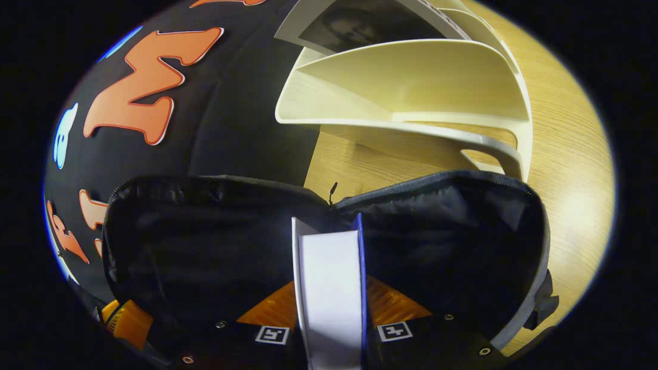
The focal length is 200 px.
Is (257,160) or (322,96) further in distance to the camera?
(257,160)

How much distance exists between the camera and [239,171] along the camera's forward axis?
41.3cm

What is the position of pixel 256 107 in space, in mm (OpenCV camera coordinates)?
(-165, -206, 388)

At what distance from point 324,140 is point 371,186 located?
0.228m

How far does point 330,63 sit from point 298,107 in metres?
0.069

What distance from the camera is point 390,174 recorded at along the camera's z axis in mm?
303

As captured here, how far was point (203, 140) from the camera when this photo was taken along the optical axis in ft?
1.110

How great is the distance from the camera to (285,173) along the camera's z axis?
1.627ft

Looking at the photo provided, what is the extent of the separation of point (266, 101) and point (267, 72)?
8.9 cm

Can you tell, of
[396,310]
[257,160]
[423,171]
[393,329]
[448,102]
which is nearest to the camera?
[393,329]

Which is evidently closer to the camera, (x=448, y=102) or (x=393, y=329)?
(x=393, y=329)

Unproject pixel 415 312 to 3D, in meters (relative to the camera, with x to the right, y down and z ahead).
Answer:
(0.046, 0.073, 0.071)

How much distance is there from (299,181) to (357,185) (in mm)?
216

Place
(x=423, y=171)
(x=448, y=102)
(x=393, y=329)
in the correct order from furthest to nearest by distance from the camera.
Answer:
(x=423, y=171), (x=448, y=102), (x=393, y=329)

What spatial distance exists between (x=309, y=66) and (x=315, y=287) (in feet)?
0.783

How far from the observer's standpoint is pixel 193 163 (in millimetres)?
339

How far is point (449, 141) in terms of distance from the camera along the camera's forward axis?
0.082 metres

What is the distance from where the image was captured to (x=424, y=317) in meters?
0.061

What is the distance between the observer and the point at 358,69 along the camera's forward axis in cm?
17.3

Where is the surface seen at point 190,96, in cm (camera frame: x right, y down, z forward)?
(-28.7, -21.8, 28.4)

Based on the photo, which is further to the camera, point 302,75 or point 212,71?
point 212,71

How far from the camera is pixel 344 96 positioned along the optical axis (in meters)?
0.234

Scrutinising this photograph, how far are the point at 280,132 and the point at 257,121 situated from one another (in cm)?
6.7
